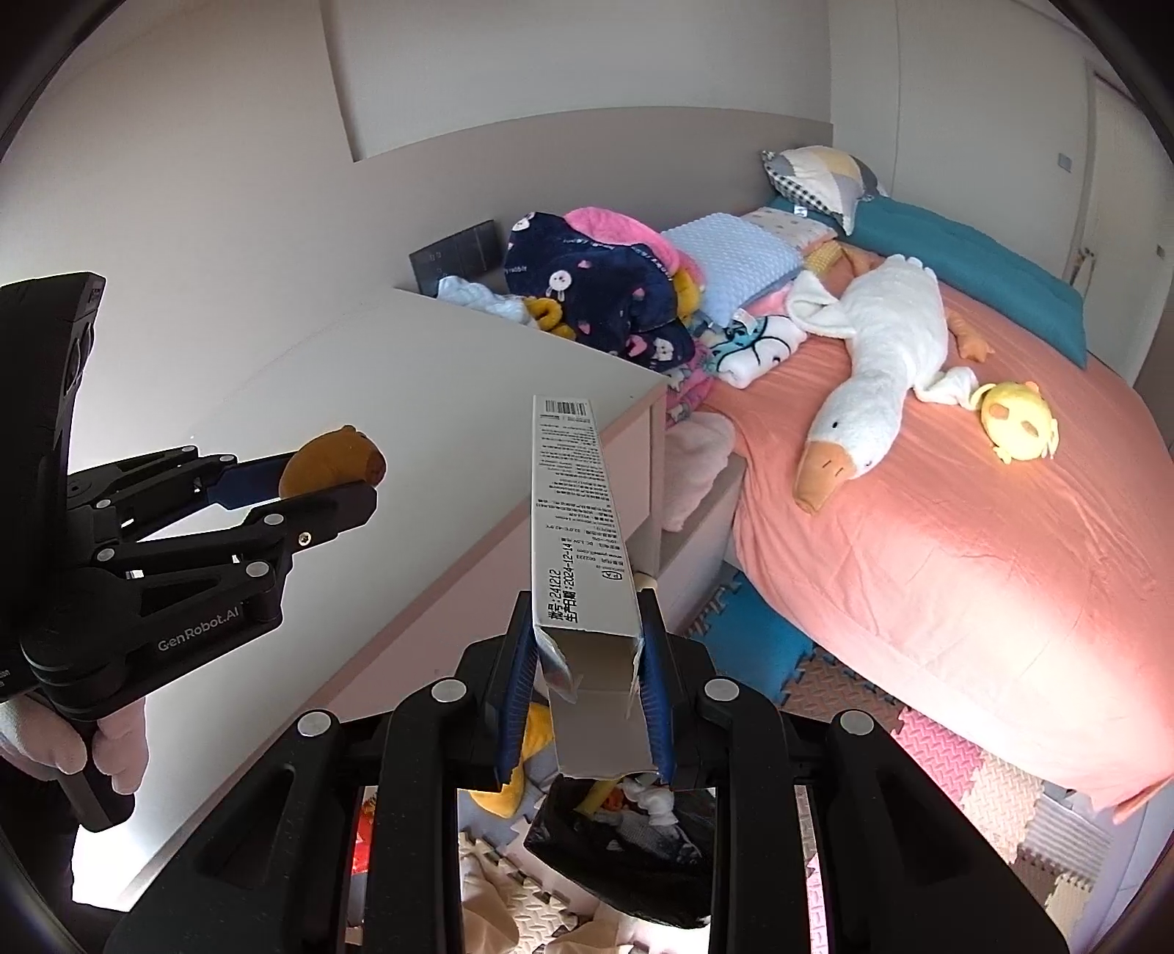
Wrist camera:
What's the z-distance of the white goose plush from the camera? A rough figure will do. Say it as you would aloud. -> Twenty-seven inches
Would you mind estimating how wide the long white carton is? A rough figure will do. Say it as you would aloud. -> One inch
